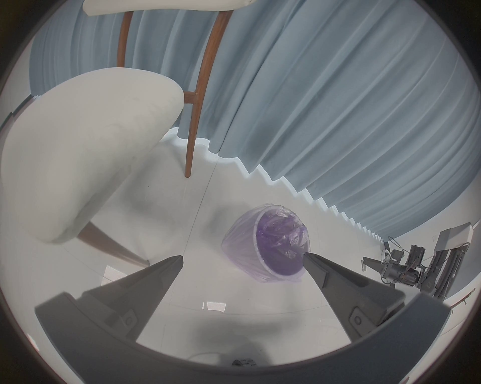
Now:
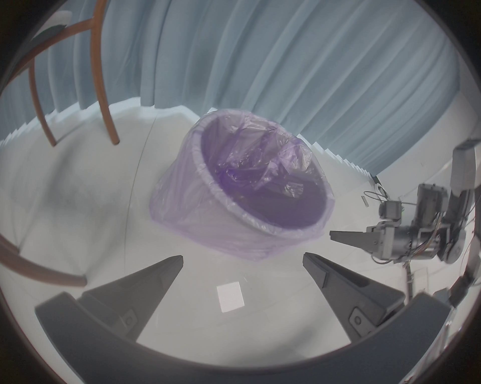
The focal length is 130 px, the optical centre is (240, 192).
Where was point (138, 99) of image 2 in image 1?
[207, 142]
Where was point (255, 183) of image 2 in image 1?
[272, 244]
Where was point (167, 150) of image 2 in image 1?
[222, 194]
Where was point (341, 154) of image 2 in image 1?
[355, 218]
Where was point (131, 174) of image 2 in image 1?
[196, 206]
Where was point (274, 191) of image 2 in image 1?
[280, 251]
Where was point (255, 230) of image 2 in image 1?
[266, 270]
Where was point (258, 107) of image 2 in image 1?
[293, 171]
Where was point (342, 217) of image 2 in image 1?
hidden
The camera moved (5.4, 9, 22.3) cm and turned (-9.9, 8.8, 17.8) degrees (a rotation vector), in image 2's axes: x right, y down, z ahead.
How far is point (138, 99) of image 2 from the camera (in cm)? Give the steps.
Same point in image 1: (207, 142)
Lens distortion: too large to triangulate
Depth ~ 42.9 cm
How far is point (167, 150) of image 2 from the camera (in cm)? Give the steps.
Same point in image 1: (222, 194)
Lens distortion: too large to triangulate
Depth ~ 39.9 cm
